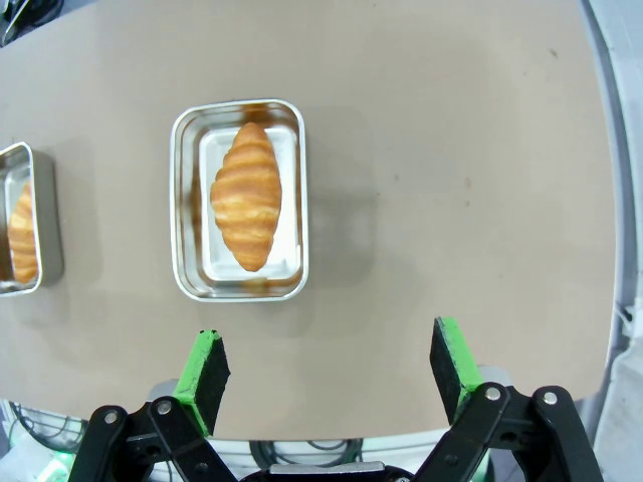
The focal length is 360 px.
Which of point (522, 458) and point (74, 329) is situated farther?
point (74, 329)

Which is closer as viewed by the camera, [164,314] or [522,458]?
[522,458]

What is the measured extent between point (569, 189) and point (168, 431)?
1.496 ft

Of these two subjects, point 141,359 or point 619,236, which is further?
point 619,236

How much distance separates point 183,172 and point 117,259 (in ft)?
0.433

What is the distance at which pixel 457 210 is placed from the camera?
0.368 m

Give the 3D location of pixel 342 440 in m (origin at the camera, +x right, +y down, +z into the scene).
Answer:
(0.024, 0.232, 0.396)

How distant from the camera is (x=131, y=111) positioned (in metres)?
0.362

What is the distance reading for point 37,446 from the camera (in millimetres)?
511

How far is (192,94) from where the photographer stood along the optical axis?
36.1 centimetres

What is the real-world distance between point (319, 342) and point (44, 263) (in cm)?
33.3

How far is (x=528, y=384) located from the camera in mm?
381

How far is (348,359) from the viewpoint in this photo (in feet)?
1.248

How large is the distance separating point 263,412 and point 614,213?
0.506 metres

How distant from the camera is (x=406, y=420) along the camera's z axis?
0.386 metres

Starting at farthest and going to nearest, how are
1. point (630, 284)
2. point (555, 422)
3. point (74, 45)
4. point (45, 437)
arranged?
1. point (45, 437)
2. point (630, 284)
3. point (74, 45)
4. point (555, 422)

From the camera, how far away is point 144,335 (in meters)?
0.381

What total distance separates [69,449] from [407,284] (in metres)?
0.719

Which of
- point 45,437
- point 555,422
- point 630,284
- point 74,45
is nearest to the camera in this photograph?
point 555,422

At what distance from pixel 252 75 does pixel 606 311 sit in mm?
527

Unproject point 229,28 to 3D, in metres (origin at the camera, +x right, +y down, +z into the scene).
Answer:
(-0.106, -0.251, 0.355)

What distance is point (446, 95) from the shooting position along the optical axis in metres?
0.359

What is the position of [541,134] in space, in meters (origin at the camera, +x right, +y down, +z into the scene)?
(0.257, -0.134, 0.360)
